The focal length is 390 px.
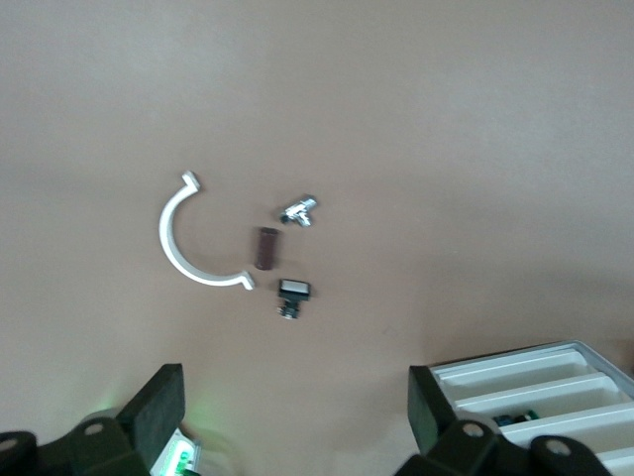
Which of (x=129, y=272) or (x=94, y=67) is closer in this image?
(x=94, y=67)

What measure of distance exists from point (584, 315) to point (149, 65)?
80.7 cm

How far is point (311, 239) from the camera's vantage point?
606 mm

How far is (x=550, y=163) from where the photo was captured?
22.97 inches

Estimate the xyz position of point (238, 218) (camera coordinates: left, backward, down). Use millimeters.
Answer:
(126, -590, -36)

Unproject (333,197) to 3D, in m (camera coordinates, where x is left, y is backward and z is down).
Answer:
(-0.020, -0.586, -0.067)

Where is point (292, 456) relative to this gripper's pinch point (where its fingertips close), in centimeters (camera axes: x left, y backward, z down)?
(4.3, -58.0, 35.6)

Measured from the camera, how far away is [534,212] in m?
0.608

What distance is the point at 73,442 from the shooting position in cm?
10.0

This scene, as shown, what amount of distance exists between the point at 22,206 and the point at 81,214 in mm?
86

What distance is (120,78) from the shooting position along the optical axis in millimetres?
520

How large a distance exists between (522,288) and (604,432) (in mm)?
231

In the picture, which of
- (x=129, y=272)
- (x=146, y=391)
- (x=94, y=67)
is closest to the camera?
(x=146, y=391)

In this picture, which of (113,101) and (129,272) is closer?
(113,101)

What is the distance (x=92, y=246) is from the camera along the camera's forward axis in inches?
23.36

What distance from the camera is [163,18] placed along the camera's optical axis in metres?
0.500

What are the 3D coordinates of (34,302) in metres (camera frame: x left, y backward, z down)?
(0.465, -0.619, 0.099)

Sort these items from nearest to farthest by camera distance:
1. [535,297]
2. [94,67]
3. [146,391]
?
[146,391] → [94,67] → [535,297]

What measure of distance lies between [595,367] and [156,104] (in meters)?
0.802

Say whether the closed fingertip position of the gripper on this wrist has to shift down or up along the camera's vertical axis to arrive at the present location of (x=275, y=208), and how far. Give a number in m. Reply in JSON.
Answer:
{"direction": "up", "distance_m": 0.113}

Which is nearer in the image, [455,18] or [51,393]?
[455,18]

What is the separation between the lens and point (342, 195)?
58.6 centimetres

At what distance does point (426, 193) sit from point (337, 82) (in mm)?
211

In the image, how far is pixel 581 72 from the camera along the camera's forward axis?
0.544 m

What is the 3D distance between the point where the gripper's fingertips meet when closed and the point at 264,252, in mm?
430

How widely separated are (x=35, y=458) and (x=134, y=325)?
0.596m

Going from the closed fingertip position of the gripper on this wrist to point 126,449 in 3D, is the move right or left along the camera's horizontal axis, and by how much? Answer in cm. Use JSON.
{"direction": "left", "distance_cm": 3.8}
